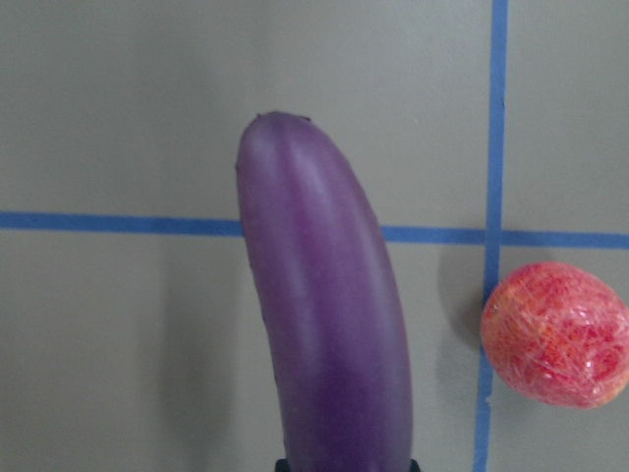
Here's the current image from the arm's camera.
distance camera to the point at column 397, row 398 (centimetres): 13
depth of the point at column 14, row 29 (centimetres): 25
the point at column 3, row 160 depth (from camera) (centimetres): 26
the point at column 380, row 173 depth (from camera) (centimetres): 27
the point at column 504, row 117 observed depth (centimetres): 28
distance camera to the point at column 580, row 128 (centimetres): 28
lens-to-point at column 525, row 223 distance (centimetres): 28
